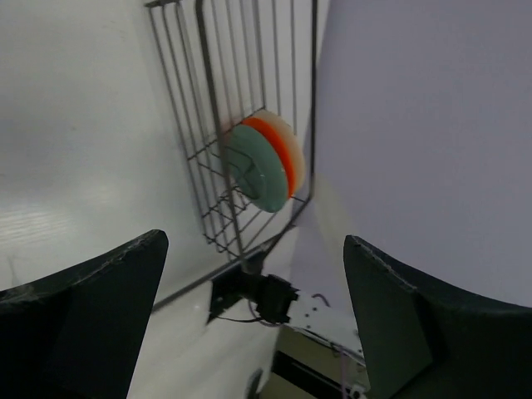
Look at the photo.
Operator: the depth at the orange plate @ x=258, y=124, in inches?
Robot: 19.8
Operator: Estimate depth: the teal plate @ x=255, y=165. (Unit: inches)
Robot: 19.3
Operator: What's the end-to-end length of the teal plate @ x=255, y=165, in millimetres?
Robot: 144
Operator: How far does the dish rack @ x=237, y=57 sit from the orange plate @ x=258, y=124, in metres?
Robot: 0.117
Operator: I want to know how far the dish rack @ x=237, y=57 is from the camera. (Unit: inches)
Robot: 20.4
